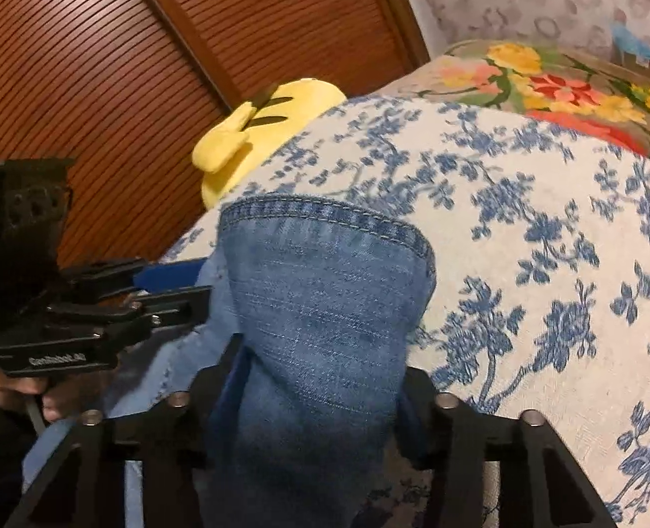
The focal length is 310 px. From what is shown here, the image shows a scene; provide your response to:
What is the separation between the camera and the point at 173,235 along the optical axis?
0.751m

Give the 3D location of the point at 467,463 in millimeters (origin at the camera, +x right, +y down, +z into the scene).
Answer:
(33, 44, 53)

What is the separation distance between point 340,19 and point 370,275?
38.82 inches

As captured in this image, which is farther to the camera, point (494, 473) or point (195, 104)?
point (195, 104)

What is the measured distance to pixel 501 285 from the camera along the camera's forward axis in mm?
127

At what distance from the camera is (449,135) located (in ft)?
0.672

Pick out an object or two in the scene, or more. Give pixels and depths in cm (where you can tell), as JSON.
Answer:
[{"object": "slatted wooden door", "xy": [68, 54]}, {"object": "plush toy", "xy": [259, 128], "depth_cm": 56.1}, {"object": "hemmed pant leg", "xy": [319, 290], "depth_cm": 9.3}]

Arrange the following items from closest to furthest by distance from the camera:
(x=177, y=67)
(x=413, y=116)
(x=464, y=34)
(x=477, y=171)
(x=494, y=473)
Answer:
(x=494, y=473), (x=477, y=171), (x=413, y=116), (x=177, y=67), (x=464, y=34)

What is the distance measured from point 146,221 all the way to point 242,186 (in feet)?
1.790

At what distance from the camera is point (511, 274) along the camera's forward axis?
127 mm

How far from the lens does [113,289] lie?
0.171 metres

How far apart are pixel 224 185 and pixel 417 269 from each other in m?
0.475

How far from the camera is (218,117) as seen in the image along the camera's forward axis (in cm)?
70.0

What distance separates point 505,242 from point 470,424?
103 millimetres

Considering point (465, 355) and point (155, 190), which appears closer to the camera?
point (465, 355)

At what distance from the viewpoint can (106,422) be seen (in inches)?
2.45

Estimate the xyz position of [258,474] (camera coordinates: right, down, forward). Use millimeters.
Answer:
(-21, 69, 82)

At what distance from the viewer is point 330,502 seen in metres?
0.078
